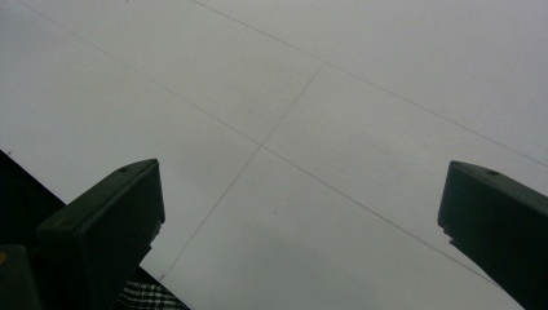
Pick the nearer of the surface at (111, 96) and the surface at (48, 13). -> The surface at (111, 96) is closer to the camera.
Say how much deeper the surface at (484, 70) sits than the surface at (48, 258). I need it in mm. -> It's 170 millimeters deeper.
Tell me the distance from the viewpoint to the surface at (327, 196). I need it in mm. -> That's 189 millimeters.
Estimate how far from the lens the surface at (18, 141) is. I need it in mm. -> It's about 212 millimeters away.
Compute the depth of the surface at (402, 129) in camera coordinates. I need it in mm. -> That's 207 millimeters.
